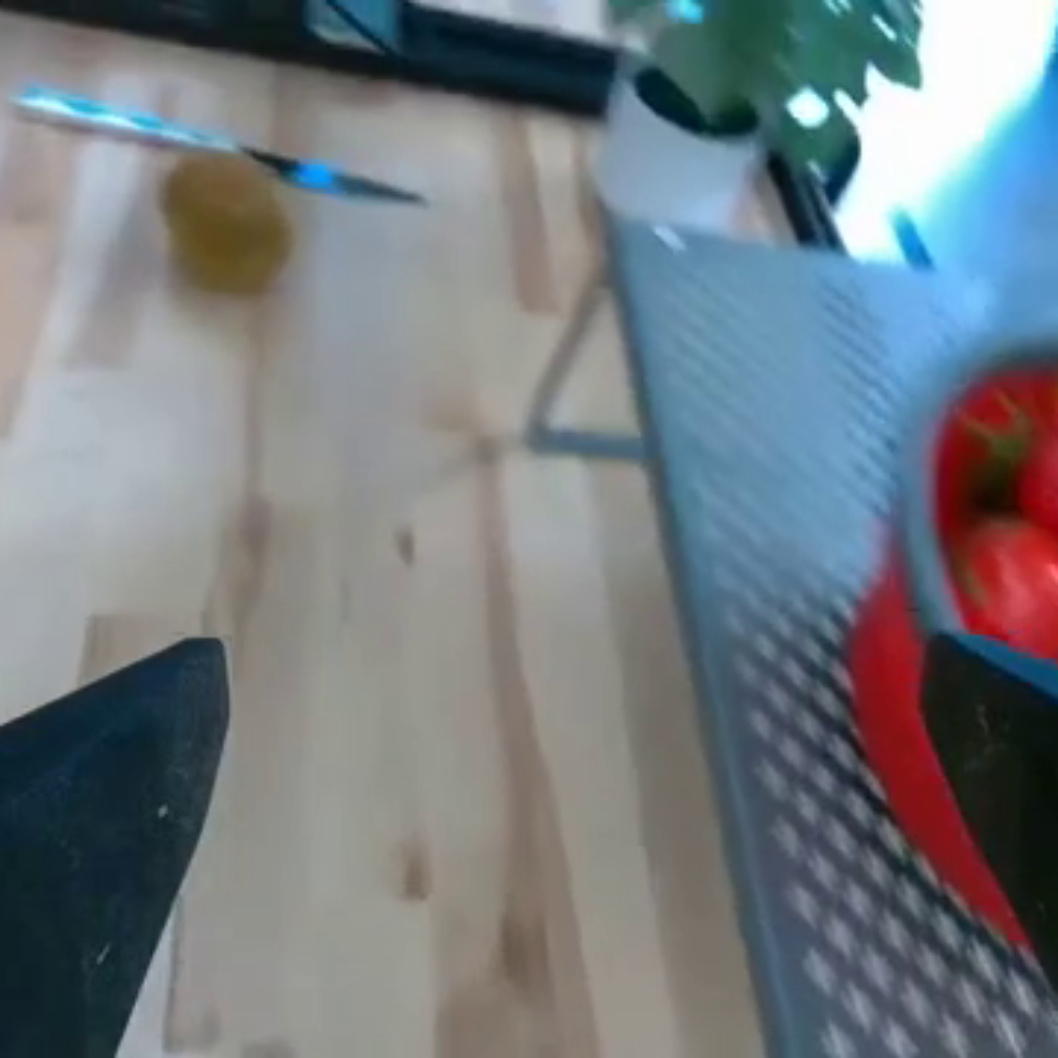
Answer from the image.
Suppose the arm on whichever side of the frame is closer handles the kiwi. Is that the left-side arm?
yes
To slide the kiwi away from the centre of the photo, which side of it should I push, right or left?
right
